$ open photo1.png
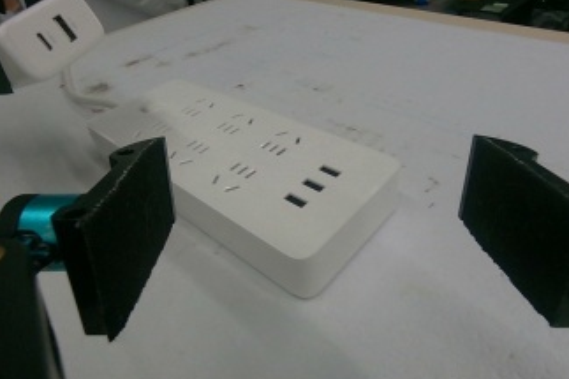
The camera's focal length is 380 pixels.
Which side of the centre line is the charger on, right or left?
left
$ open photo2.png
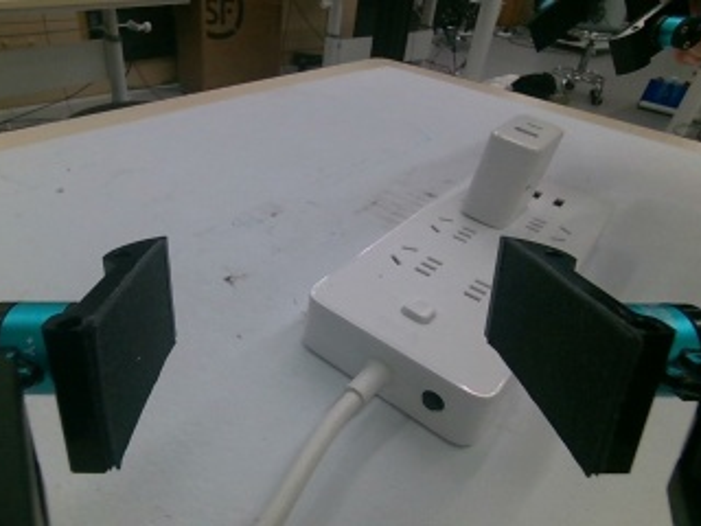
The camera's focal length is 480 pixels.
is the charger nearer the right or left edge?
right
